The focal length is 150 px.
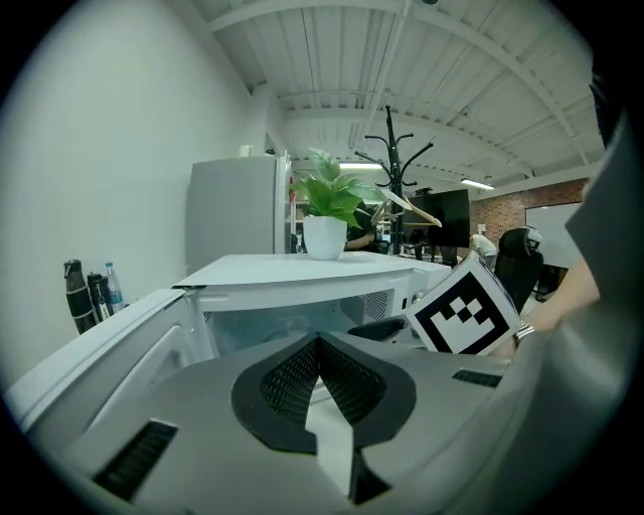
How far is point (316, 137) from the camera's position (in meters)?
2.335

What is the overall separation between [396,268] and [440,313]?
0.151m

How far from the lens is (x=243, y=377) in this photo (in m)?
0.051

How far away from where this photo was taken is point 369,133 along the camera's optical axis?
6.890 feet

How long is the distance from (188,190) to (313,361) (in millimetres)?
1071

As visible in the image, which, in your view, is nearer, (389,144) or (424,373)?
(424,373)

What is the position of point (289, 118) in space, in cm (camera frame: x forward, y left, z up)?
(165.7, 43.0, 191.7)

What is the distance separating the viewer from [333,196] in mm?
261

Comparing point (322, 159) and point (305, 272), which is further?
point (322, 159)

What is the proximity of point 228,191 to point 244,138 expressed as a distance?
3.199 feet

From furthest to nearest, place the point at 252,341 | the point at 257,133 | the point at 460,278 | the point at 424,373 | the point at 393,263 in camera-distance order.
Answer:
the point at 257,133 > the point at 252,341 > the point at 393,263 > the point at 460,278 > the point at 424,373

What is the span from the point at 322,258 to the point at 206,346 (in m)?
0.234

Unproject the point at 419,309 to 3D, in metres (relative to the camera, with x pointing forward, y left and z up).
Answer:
(0.099, -0.074, -0.040)

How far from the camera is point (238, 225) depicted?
0.691 metres

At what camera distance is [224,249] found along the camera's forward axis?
700mm

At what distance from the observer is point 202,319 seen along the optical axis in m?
0.138

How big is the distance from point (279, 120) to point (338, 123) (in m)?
0.982

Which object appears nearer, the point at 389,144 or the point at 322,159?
the point at 322,159

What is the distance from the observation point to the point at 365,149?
2.649 m

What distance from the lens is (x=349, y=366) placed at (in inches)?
2.79

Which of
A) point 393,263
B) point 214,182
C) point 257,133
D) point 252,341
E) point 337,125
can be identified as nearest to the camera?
point 393,263

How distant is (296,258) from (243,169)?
2.073ft

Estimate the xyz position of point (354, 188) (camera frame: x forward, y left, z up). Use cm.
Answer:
(23.3, -5.6, 11.0)
